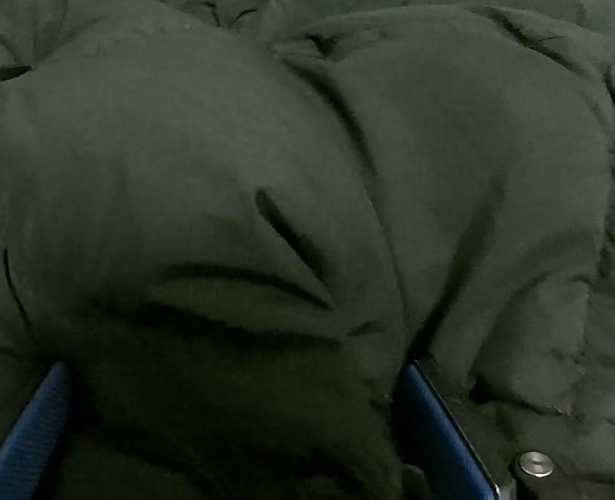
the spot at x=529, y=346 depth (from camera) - 98 millimeters.
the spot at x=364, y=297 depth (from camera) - 96 millimeters.
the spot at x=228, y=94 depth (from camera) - 96 millimeters.
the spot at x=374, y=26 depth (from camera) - 133 millimeters.
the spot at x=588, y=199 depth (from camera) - 103 millimeters.
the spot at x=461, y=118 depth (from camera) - 111 millimeters.
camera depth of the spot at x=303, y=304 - 89 millimeters.
